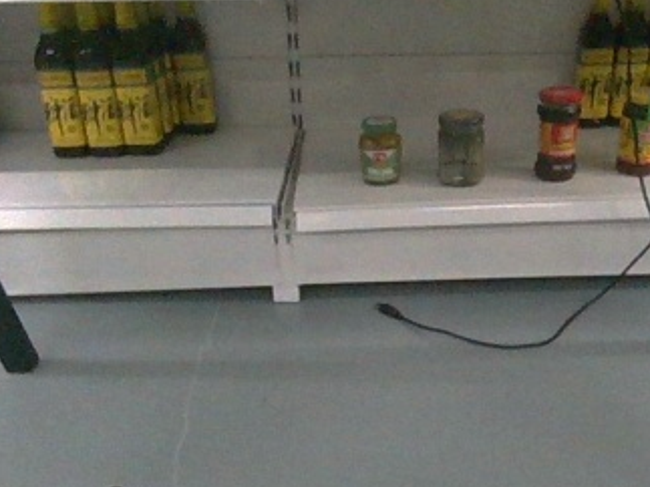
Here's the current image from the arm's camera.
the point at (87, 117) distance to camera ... 56 inches.
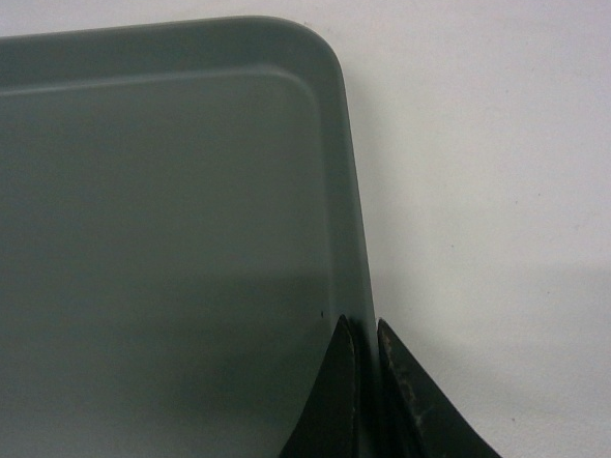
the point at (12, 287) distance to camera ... 5 inches.
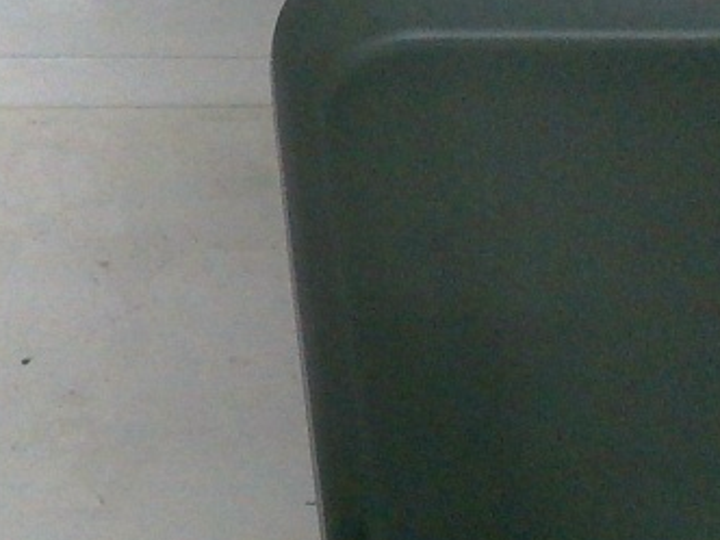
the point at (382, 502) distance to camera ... 4 inches.
